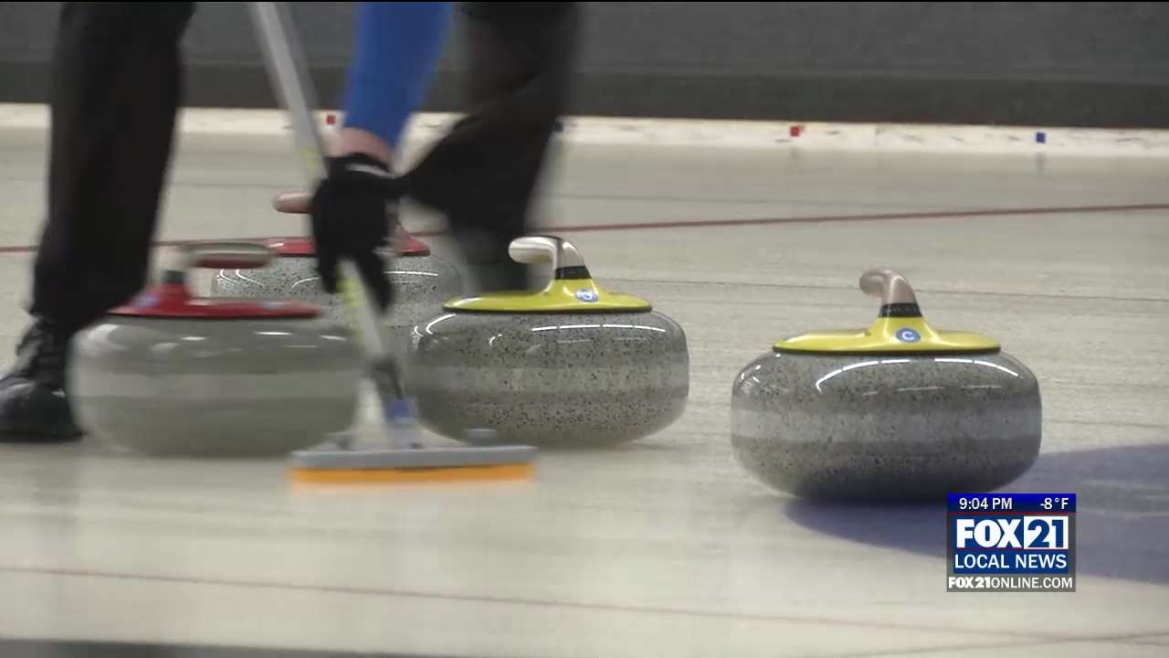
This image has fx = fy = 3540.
Input: Exceeds 0.58 m in width: the curling stone at (886, 410)?
(A) Yes (B) No
Output: (B)
Input: Along whichever side is longest, how long is the yellow curling stone handle at (889, 325)?
(A) 0.36 m (B) 0.12 m (C) 0.07 m (D) 0.21 m
Output: (D)
Input: How far does the black glove lie from the point of view of this shot?
(A) 3.33 m (B) 1.35 m (C) 5.21 m (D) 2.12 m
Output: (A)
Input: What's the camera depth reading for the curling stone at (886, 410)?
(A) 3.23 m (B) 1.97 m (C) 1.20 m
Output: (A)
